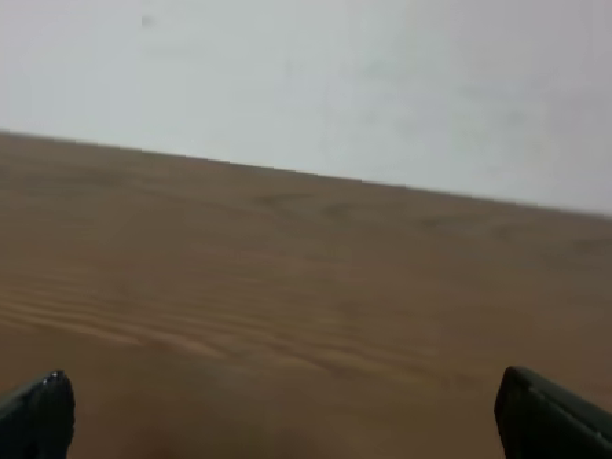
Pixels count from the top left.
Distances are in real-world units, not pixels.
Now find how far the spot at column 310, row 355 is from the spot at column 548, row 430. Tell me briefly.
Answer: Just about 25.7 centimetres.
Quick one: how much further out is the spot at column 197, row 366 than the spot at column 548, row 430? Tell me briefly.
Answer: Looks like 22.0 centimetres.
Can you measure the spot at column 197, row 366 to the spot at column 283, row 199? Tell me briefly.
Answer: approx 27.5 centimetres
Say whether the spot at column 160, row 114 is located less than 100 centimetres from the camera that shot this.
Answer: Yes.
the depth at the spot at column 283, row 199? Tell me briefly.
Answer: Maybe 54.2 centimetres.
What distance separates the spot at column 310, row 355 from the camera? Answer in a sentence.
Answer: The depth is 33.1 centimetres.
